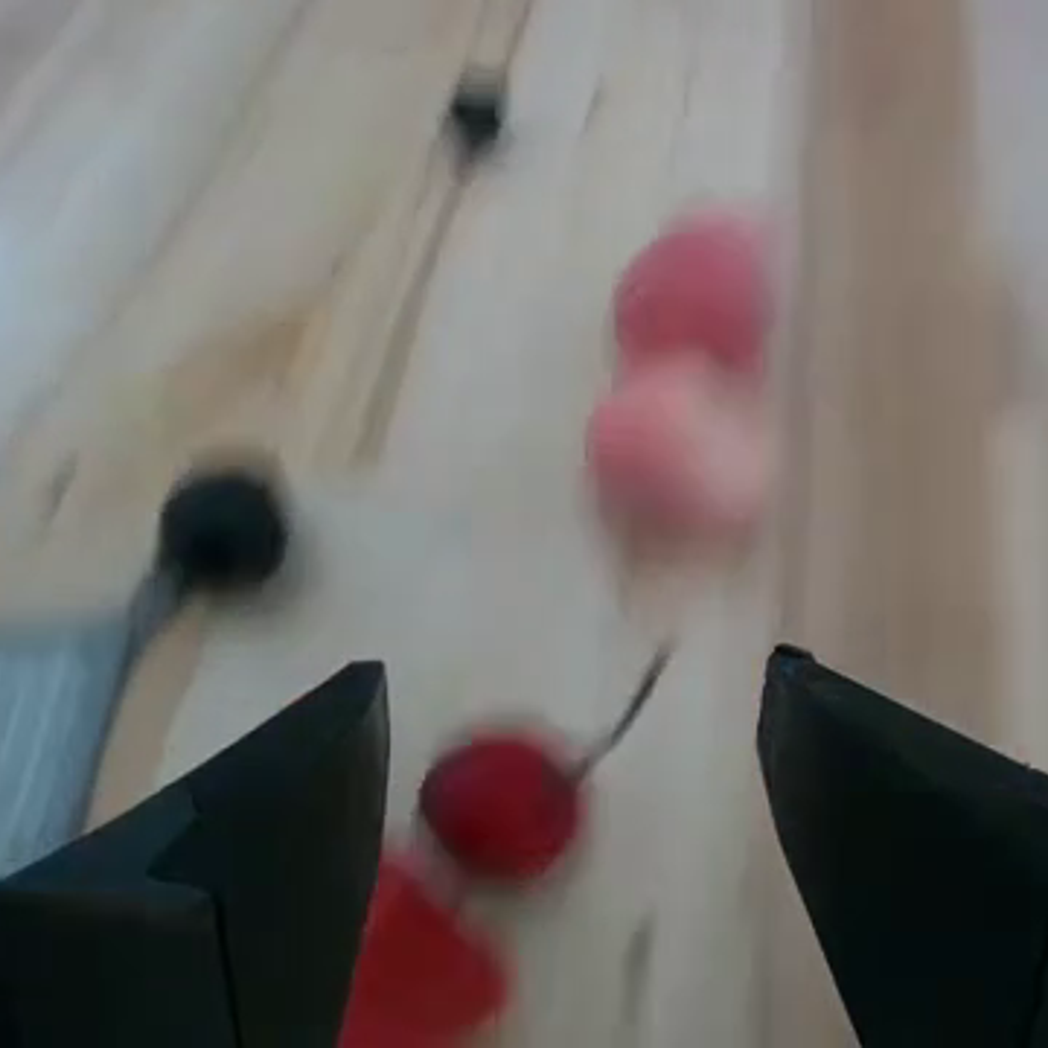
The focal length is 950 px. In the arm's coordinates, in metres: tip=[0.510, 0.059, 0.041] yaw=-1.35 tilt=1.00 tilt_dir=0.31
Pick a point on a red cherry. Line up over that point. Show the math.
Red cherry: at (496, 804)
Going straight down, the gripper lands at: (583, 796)
Error right in the image ~ -0.012 m
Error up in the image ~ -0.002 m
Image right, in the arm's axes = (cos(yaw), sin(yaw)) = (cos(-1.35), sin(-1.35)) = (0.219, -0.976)
Image up, in the arm's axes = (-sin(yaw), cos(yaw)) = (0.976, 0.219)
Move = error right * image right + error up * image up = -0.012 * (0.219, -0.976) + (-0.002) * (0.976, 0.219) = (-0.005, 0.011) m
New position = tip + move = (0.510, 0.059) + (-0.005, 0.011) = (0.505, 0.070) m
Length of the move = sqrt((-0.005)**2 + 0.011**2) = 0.012 m
Lined up before moving (within 0.02 m)? 0.012 < 0.02, so yes
